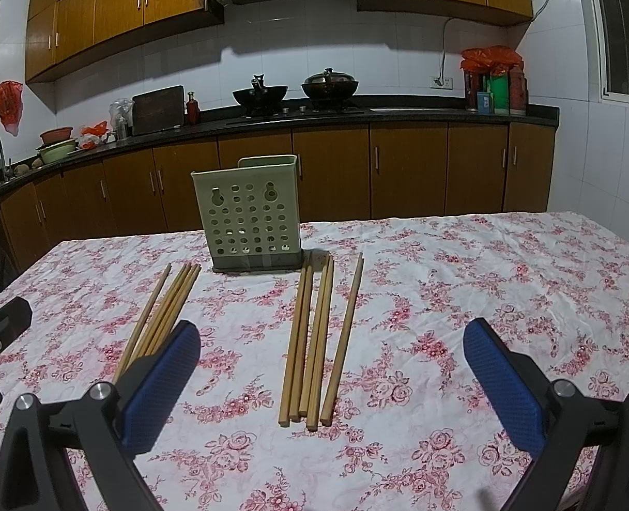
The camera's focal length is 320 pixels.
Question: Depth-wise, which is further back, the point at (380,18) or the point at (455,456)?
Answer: the point at (380,18)

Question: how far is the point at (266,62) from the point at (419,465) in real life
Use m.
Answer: about 2.133 m

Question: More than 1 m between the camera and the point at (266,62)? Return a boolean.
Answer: true

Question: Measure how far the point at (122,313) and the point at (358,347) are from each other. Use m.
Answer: about 0.293 m

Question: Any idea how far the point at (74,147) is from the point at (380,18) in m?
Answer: about 2.385 m

